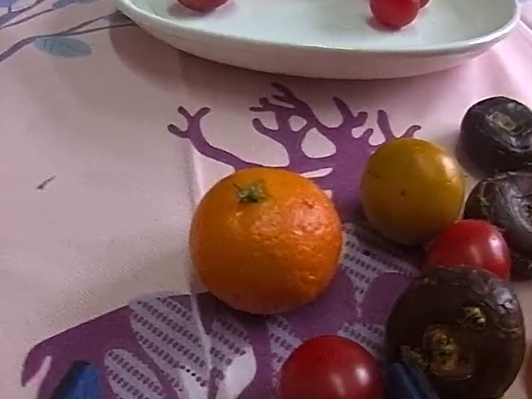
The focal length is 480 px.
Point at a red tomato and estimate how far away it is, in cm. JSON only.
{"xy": [331, 389], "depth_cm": 10.9}
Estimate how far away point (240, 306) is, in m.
0.137
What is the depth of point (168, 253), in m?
0.166
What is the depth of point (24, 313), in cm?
15.3
